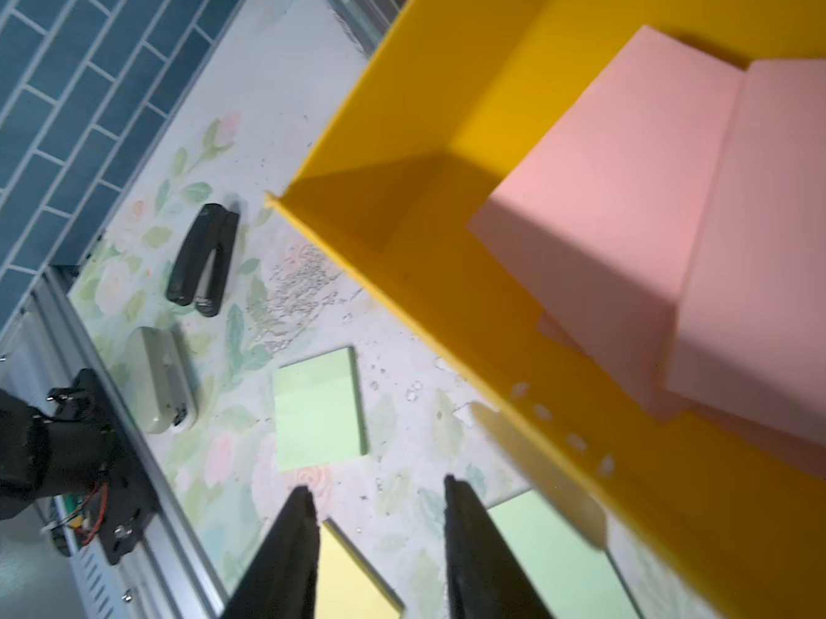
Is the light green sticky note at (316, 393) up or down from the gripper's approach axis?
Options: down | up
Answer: down
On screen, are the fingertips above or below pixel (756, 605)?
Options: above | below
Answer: above
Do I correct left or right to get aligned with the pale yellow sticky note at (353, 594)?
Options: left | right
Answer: left
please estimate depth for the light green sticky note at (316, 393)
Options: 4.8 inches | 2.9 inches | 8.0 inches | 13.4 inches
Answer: 13.4 inches
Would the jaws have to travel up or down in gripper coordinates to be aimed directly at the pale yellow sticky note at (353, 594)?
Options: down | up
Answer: down
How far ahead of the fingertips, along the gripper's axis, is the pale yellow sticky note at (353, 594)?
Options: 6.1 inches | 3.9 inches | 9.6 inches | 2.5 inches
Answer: 3.9 inches
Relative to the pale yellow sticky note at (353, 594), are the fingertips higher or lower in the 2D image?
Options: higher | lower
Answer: higher
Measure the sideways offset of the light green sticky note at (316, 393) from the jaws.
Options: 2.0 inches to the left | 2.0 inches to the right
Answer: 2.0 inches to the left
